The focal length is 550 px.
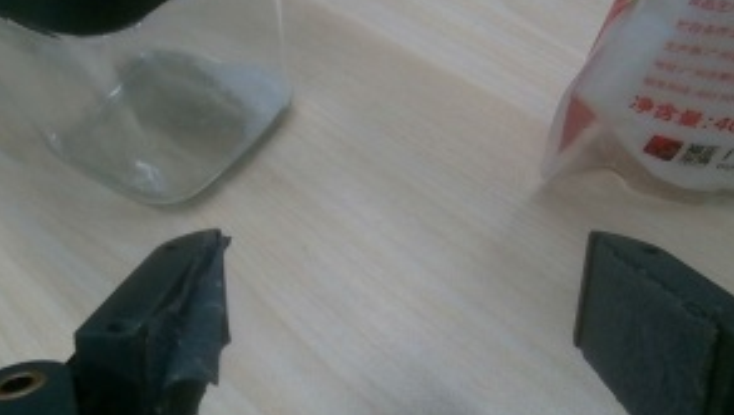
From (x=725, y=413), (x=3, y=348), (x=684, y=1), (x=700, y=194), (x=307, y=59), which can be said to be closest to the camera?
(x=725, y=413)

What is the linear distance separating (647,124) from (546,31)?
9.5 centimetres

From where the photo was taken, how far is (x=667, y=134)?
15.5cm

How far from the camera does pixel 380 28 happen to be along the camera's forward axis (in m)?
0.238

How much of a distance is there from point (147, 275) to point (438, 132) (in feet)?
0.453

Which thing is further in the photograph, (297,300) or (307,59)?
(307,59)

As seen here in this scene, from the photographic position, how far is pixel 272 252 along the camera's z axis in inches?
6.62

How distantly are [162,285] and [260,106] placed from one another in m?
0.126

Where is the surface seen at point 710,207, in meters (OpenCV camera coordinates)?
(0.110, 0.000, 0.177)

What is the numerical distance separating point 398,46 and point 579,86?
90mm

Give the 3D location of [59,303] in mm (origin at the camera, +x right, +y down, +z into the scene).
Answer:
(-91, 28, 157)

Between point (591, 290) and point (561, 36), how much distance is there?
17.1 cm

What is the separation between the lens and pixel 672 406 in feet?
0.243

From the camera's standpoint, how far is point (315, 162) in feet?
0.625

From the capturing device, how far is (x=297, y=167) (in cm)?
18.9

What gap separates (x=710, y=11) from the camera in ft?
0.413

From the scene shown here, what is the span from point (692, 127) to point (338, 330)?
11.2 cm

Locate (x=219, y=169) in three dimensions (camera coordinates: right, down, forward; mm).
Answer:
(-51, -13, 188)

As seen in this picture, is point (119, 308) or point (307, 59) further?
point (307, 59)

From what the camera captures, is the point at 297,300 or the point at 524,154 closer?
the point at 297,300

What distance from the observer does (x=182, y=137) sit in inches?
6.62

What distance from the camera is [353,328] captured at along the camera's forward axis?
0.153 m

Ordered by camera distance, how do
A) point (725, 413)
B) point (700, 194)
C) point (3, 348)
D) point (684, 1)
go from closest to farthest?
point (725, 413)
point (684, 1)
point (3, 348)
point (700, 194)
